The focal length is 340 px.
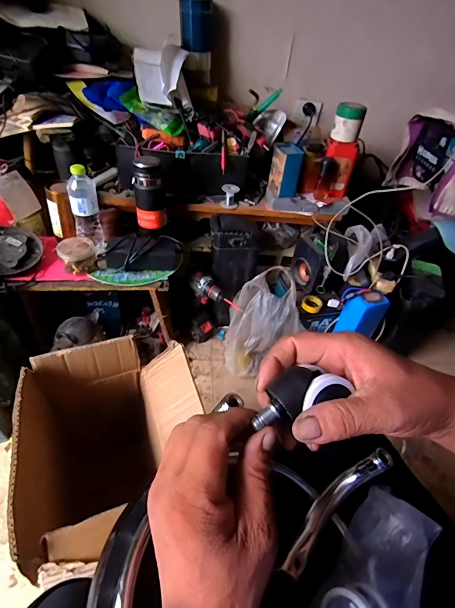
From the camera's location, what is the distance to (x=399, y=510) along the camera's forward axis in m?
0.367

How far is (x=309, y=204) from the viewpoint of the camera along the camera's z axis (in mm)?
1002

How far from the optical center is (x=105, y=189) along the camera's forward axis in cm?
98.7

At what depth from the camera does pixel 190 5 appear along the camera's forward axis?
0.919 metres

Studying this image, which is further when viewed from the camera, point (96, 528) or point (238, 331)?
point (238, 331)

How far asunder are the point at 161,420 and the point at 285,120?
0.958 meters

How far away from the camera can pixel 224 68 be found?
1.085 meters

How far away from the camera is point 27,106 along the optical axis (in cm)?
83.2

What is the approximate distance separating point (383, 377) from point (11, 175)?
100.8 centimetres

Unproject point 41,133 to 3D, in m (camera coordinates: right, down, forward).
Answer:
(-0.456, -0.417, 0.841)

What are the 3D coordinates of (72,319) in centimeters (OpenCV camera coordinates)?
(-37.4, 3.8, 83.0)

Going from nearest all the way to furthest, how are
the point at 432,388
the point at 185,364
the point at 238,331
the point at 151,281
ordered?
the point at 432,388 → the point at 185,364 → the point at 151,281 → the point at 238,331

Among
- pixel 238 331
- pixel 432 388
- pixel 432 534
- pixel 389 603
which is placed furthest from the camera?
pixel 238 331

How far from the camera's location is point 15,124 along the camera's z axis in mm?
840

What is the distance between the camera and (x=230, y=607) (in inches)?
7.72

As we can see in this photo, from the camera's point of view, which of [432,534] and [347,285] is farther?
[347,285]

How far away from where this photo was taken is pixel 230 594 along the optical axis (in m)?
0.196

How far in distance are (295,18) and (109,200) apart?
2.426 feet

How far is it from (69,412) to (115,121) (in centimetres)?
74.5

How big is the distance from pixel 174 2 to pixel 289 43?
1.120 feet

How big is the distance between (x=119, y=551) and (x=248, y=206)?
2.942 feet

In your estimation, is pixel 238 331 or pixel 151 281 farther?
pixel 238 331

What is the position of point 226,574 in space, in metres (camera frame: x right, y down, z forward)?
(-0.001, 0.155, 0.196)
